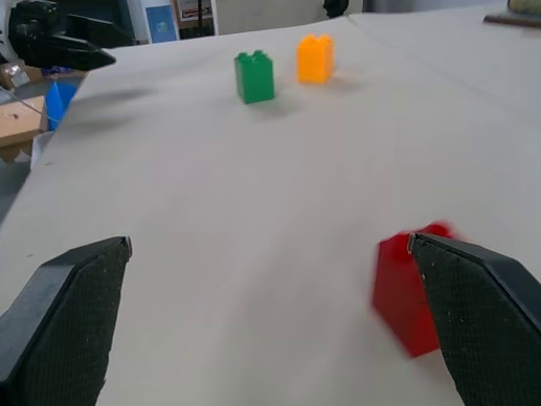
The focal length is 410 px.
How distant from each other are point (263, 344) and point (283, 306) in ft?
0.076

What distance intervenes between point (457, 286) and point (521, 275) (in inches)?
0.50

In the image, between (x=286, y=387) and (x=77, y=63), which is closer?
(x=286, y=387)

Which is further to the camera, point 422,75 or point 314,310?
point 422,75

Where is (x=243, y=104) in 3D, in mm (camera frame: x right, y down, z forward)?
(-27, -97, 409)

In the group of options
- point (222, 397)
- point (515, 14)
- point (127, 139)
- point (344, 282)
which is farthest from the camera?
point (515, 14)

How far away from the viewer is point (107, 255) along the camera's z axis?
0.286 ft

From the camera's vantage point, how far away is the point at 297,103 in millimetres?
406

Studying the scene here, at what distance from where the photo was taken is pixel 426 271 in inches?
3.86

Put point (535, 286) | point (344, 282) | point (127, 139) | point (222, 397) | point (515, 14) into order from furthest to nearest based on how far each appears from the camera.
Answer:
point (515, 14)
point (127, 139)
point (344, 282)
point (222, 397)
point (535, 286)

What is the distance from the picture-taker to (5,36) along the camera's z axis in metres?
0.380

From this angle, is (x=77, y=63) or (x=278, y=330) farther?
(x=77, y=63)

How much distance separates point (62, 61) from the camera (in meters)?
0.403

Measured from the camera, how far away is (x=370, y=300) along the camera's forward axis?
0.188 m

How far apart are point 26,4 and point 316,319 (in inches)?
15.76

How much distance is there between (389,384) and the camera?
155 millimetres

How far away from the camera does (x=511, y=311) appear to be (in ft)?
0.221

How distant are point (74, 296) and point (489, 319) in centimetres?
7.2

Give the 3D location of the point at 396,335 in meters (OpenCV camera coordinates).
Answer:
(0.053, 0.056, 0.174)

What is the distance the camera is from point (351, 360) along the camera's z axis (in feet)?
0.543

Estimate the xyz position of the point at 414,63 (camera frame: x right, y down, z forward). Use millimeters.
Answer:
(165, -160, 483)

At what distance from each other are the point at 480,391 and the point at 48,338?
0.242ft

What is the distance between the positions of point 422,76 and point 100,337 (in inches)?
17.38
